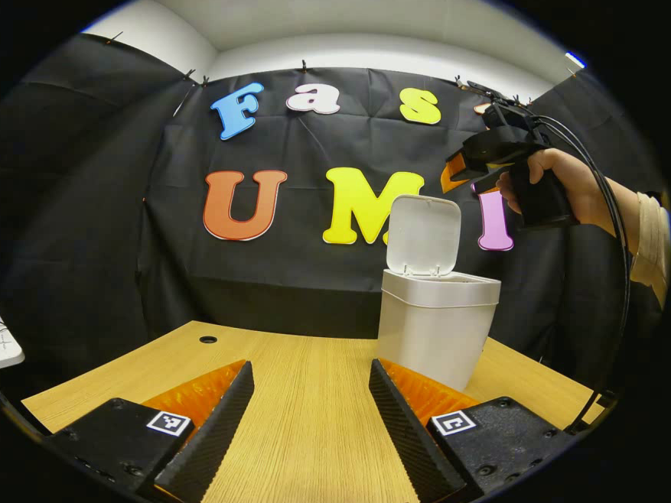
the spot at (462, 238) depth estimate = 83.2 cm
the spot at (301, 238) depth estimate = 78.7 cm
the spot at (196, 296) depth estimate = 73.8 cm
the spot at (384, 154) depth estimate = 84.0 cm
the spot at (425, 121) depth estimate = 85.5 cm
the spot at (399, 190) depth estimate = 83.2 cm
